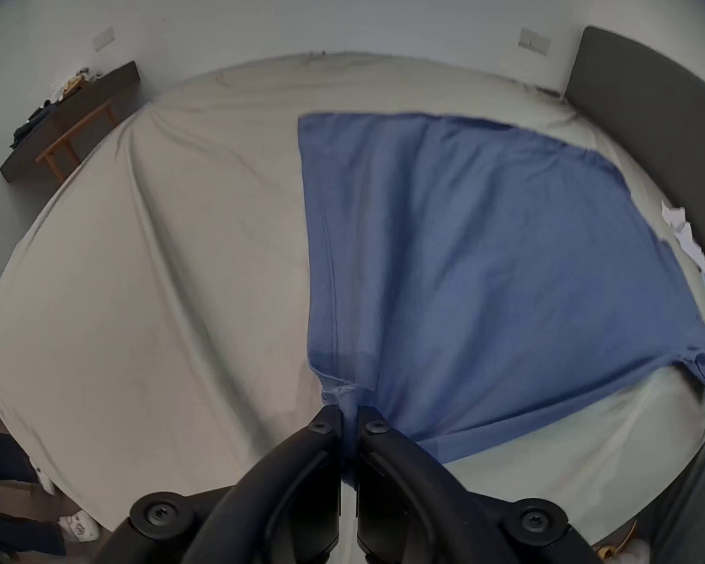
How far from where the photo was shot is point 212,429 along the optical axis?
0.512 feet

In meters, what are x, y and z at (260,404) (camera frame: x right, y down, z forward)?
(-0.066, 0.087, 0.168)

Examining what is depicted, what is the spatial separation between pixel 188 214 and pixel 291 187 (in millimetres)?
132

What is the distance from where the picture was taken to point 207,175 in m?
0.323

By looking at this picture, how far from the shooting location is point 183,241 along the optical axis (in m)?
0.253

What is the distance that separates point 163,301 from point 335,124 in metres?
0.356

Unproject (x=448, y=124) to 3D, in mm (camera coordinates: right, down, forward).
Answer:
(167, -277, 390)

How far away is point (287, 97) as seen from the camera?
49.9 centimetres

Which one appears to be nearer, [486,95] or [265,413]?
[265,413]

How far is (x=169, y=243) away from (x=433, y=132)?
1.340ft

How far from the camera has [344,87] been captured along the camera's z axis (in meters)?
0.539

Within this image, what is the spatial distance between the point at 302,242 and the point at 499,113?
0.615 metres

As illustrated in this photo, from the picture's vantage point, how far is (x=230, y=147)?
0.367 metres

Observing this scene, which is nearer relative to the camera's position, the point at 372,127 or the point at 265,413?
the point at 265,413

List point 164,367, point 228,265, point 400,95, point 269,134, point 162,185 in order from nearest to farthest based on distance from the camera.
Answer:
point 164,367 → point 228,265 → point 162,185 → point 269,134 → point 400,95

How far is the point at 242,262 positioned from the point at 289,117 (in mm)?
346

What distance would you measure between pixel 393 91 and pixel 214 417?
27.37 inches

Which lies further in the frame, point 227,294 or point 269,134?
point 269,134

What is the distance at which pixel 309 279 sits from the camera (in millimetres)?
224

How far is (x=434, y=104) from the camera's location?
0.482m

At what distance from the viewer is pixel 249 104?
1.614ft

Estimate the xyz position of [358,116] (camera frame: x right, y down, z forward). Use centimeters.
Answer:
(1.0, -28.6, 39.8)

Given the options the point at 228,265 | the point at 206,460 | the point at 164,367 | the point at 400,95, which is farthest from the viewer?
the point at 400,95
